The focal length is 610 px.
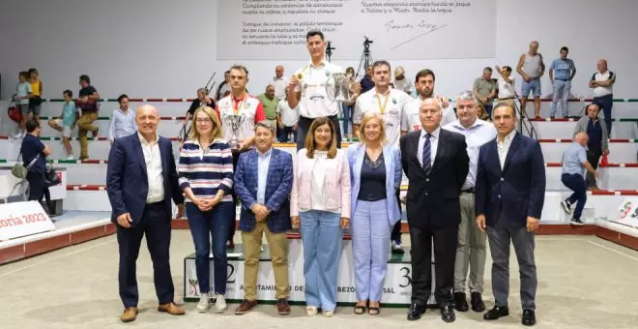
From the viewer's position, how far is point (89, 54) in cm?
1510

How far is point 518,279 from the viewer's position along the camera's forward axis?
5.88 metres

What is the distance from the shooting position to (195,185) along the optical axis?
454 centimetres

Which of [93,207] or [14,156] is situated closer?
[93,207]

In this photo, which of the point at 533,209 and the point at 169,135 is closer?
the point at 533,209

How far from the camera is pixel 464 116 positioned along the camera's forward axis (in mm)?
4719

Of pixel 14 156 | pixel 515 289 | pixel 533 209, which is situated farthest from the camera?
pixel 14 156

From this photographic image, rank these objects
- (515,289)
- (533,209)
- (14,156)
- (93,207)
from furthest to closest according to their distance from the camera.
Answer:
(14,156) → (93,207) → (515,289) → (533,209)

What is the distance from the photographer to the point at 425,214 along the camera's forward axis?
14.4 feet

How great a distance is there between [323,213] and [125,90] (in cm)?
1164

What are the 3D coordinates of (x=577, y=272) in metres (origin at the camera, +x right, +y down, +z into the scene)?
(2.70, 1.12, 6.33)

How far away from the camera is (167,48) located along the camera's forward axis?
14.8 m

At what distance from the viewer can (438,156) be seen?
14.3 ft

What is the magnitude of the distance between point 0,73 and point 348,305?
13.8m

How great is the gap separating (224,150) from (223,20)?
1051cm

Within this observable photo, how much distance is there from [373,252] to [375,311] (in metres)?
0.45

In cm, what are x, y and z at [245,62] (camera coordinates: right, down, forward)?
(-176, -242, 1442)

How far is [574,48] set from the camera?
45.8 feet

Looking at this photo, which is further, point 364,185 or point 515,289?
point 515,289

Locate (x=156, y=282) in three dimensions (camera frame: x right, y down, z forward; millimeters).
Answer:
(-1237, 892, 4609)

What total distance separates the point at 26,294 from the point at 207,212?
1951mm

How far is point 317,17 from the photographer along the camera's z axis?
14.1 m

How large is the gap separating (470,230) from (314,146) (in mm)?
1379
